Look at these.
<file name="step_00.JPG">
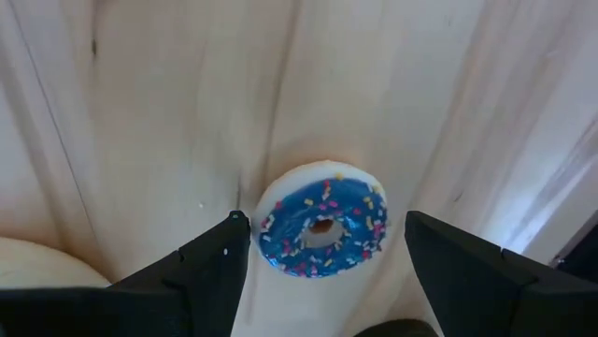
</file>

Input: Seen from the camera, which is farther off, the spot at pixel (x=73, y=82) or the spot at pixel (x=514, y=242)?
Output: The spot at pixel (x=514, y=242).
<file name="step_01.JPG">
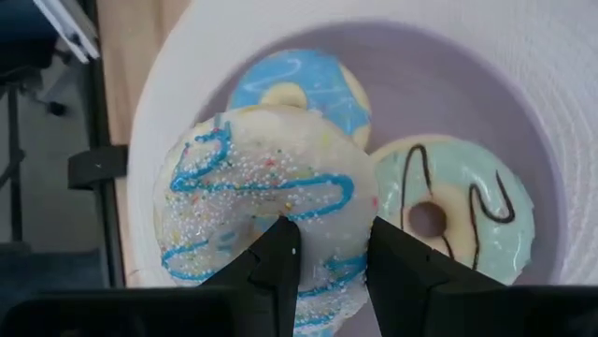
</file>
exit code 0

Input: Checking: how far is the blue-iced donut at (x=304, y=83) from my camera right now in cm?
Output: 14.5 centimetres.
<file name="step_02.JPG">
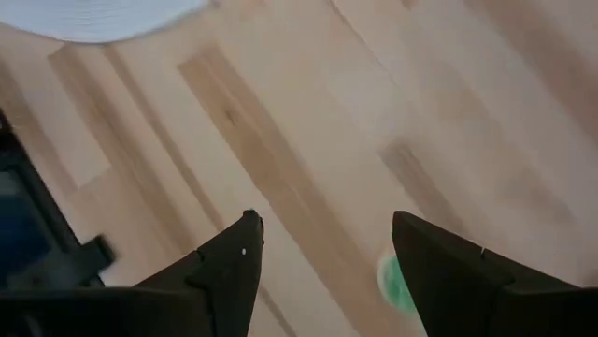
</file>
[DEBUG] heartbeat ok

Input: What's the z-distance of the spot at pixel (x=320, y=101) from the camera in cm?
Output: 23.1 centimetres.
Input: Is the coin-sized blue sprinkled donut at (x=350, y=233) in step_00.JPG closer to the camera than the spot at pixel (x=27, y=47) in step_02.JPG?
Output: Yes.
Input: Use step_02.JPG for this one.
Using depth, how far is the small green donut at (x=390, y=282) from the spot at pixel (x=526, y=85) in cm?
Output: 17.7 centimetres.
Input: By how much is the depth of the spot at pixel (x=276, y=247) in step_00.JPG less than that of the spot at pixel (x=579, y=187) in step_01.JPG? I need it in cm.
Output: 3.9 centimetres.
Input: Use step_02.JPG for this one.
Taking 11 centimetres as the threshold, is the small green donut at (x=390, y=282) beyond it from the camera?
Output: Yes.
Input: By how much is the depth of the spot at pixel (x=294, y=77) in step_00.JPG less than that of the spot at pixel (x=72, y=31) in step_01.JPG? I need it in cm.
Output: 15.3 centimetres.
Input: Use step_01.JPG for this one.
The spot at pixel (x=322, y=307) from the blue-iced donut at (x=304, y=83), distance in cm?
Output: 9.8 centimetres.
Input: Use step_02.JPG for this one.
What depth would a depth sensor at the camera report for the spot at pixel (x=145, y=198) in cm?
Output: 23.1 centimetres.
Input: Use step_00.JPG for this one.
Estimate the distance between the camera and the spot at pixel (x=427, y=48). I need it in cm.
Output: 8.6 centimetres.
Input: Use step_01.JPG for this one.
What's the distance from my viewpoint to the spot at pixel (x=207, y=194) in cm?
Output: 9.7 centimetres.
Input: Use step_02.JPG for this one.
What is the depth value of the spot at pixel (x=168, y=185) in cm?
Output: 23.1 centimetres.
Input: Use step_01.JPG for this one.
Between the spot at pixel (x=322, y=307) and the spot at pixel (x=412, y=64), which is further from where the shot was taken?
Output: The spot at pixel (x=412, y=64).
